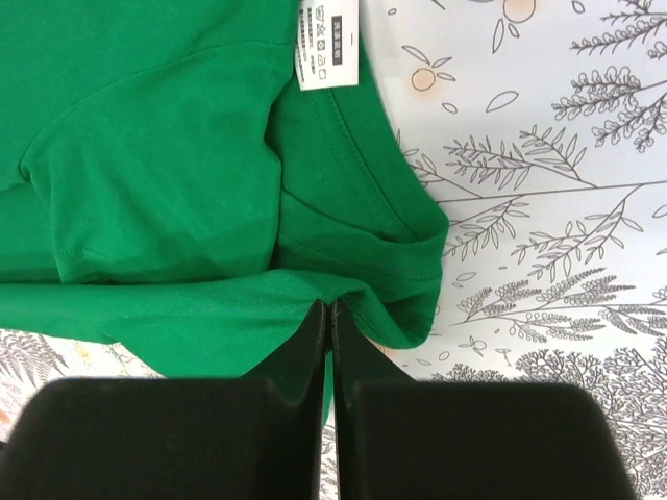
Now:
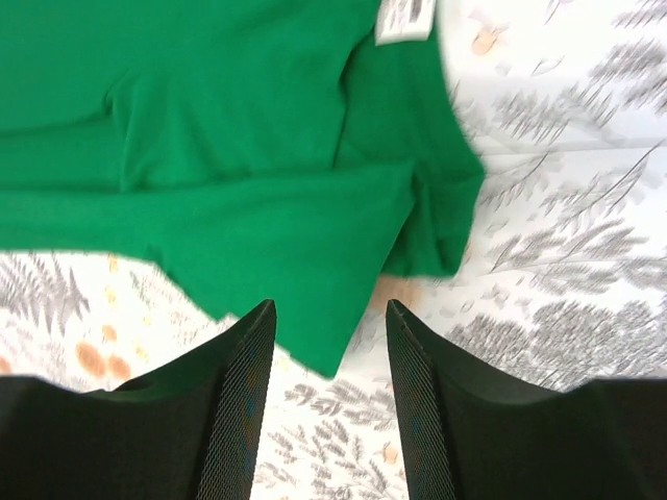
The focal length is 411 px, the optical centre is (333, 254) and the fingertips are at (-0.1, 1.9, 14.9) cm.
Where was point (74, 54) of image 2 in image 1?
out of view
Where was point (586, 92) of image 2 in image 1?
[551, 128]
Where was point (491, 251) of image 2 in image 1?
[463, 300]
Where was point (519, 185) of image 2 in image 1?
[486, 233]
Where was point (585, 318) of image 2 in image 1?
[572, 363]
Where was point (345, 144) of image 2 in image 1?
[288, 198]
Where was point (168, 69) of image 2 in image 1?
[78, 131]
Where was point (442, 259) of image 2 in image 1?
[405, 326]
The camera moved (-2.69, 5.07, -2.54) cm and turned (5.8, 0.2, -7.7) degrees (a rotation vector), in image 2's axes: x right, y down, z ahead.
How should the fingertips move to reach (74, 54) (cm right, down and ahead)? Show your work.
In image 1: out of view, so can't triangulate
Depth by eye ~ 26.8 cm
Right of the camera ~ -17.2 cm
Down from the camera ~ -13.3 cm
Offset = (right, down, depth) - fingertips = (-17.2, -13.3, 26.8) - (-0.1, 1.9, 14.9) = (-17.1, -15.2, 11.9) cm
Between the fingers? no
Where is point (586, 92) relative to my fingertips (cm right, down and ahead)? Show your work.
In image 1: (551, 128)
Lens distortion: small
Corrected for the turn = (551, 128) rotated by (-5.8, -0.2, 7.7) degrees = (556, 202)
Shift in y = 202 - 92 = 110 px
Pixels from centre = 202 - 254 = -52 px
Depth = (focal length * move down - pixels from centre * move ahead) / shift = (411 * 5.07 - (-52) * (-2.54)) / 110 = (2083.77 - 132.08) / 110 = 1951.69 / 110 = 17.7 cm
Right of the camera ~ 11.0 cm
Down from the camera ~ -7.1 cm
Offset = (right, down, depth) - fingertips = (11.0, -7.1, 17.7) - (-0.1, 1.9, 14.9) = (11.1, -9.0, 2.8) cm
Between the fingers? no
